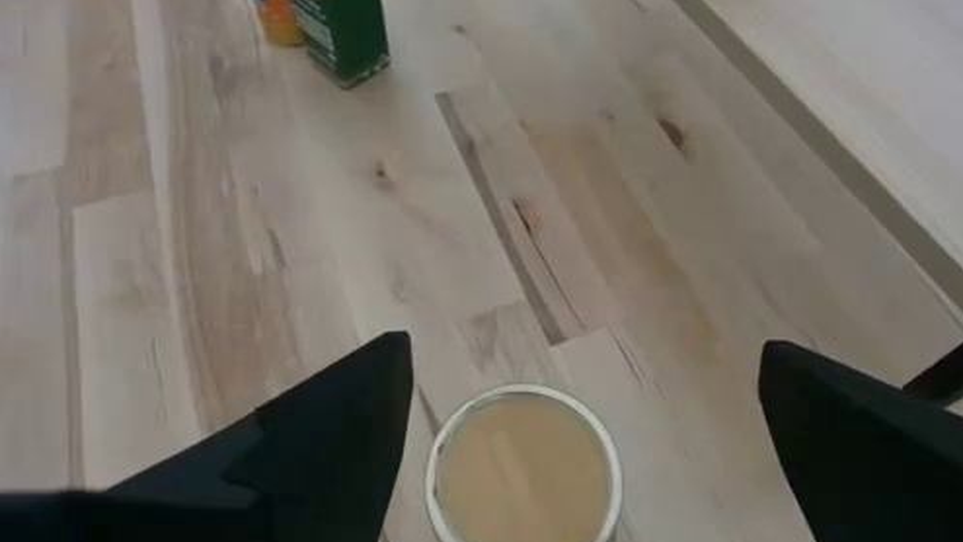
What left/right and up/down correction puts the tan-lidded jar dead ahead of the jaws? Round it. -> Left 1 cm and down 7 cm.
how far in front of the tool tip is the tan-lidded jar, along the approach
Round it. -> 6 cm.
